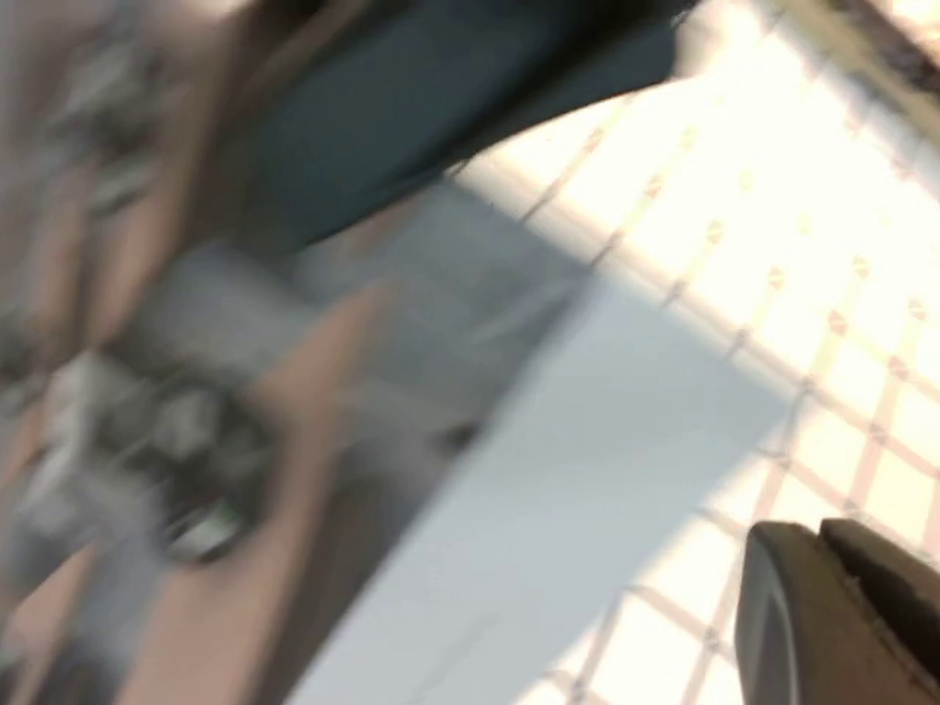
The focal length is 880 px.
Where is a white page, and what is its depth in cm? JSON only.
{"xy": [627, 417], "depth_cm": 39.6}
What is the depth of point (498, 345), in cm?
39.0
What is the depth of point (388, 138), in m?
0.156
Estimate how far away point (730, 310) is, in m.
0.449
